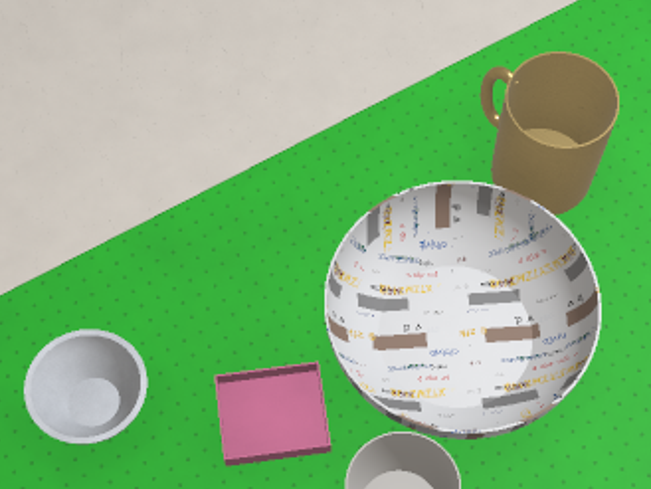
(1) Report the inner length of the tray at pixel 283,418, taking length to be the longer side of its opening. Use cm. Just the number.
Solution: 7.9
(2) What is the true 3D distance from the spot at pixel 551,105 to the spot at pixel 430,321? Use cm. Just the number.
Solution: 21.2
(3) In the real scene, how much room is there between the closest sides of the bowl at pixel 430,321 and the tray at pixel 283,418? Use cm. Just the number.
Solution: 2.3
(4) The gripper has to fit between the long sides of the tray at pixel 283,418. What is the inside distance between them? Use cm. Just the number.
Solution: 6.7
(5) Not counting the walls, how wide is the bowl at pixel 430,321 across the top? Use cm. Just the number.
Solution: 20.5
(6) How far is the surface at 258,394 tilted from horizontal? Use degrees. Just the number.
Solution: 0
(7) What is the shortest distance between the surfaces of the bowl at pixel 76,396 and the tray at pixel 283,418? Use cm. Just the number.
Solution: 5.5
